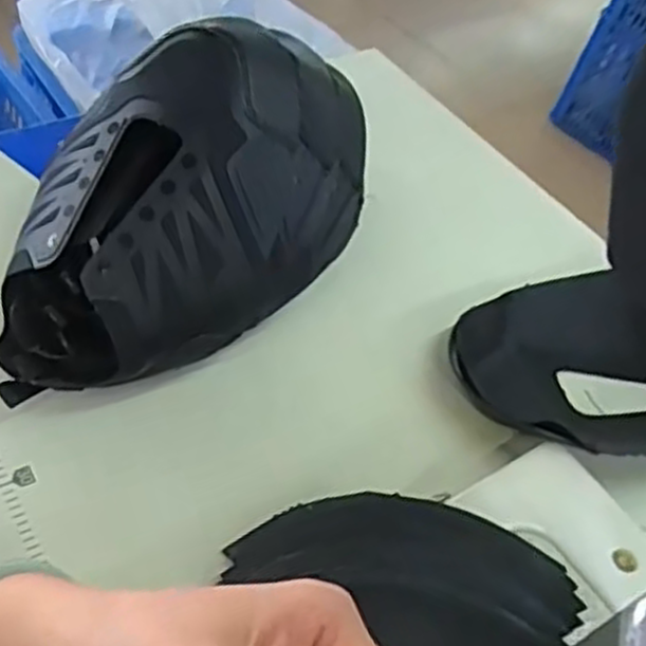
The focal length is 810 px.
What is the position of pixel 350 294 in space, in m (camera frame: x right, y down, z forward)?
(0.017, -0.020, 0.558)

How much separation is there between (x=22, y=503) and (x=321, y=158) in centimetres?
25.6

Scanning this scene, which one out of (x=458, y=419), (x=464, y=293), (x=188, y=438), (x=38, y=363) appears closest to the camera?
(x=38, y=363)

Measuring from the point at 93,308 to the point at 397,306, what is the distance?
0.224 meters

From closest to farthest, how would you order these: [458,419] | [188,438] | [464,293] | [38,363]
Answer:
[38,363] → [188,438] → [458,419] → [464,293]

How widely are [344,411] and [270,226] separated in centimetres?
12.1

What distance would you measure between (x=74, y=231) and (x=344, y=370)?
18.7 cm

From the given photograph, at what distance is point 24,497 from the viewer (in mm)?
418

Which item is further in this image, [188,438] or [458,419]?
[458,419]

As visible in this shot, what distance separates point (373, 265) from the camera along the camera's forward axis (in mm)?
579

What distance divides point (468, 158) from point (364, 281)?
18.8cm

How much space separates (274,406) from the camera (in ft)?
1.580

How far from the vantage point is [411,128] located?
2.265ft

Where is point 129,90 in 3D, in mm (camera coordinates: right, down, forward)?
(-112, -135, 457)

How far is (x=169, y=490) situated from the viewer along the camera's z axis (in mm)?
440

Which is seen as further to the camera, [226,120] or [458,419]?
[458,419]

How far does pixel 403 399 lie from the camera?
0.515m

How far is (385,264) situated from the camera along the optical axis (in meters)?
0.584

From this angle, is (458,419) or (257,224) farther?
(458,419)

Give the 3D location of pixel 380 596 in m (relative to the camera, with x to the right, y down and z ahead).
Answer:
(0.026, 0.131, 0.405)

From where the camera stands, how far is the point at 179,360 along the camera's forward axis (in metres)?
0.462

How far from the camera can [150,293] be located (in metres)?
0.446

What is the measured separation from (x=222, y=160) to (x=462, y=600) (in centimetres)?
25.4
